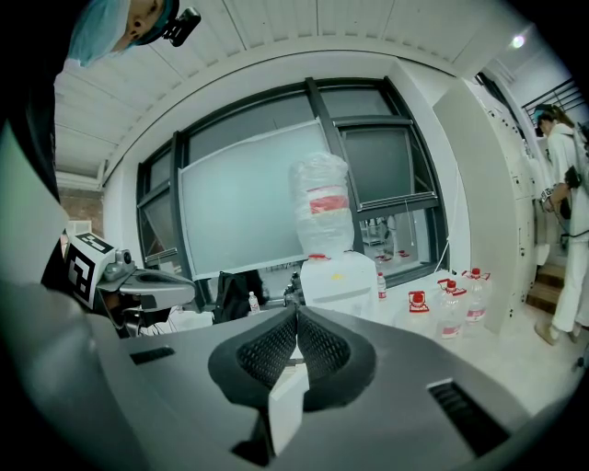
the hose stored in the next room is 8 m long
Prompt: How far do you reckon the dispenser at <339, 281> is from pixel <363, 127> in m? Number only.
Response: 1.47

Prompt: Pick the nearer of the dispenser at <339, 281> and pixel <205, 265>.
Response: dispenser at <339, 281>

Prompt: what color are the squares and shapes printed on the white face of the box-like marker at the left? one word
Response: black

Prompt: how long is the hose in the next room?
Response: 8 m

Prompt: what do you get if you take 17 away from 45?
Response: it's 28

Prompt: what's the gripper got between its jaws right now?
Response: it's holding a thin, flat white piece.

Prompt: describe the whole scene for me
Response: a dark gripper points into a bright white room with a big dark-framed window at the back. there's a water dispenser with a large wrapped bottle on top, and several clear bottles with red caps off to the right. one person in a face mask leans in at the top left, and another in light clothes stands at the far right.

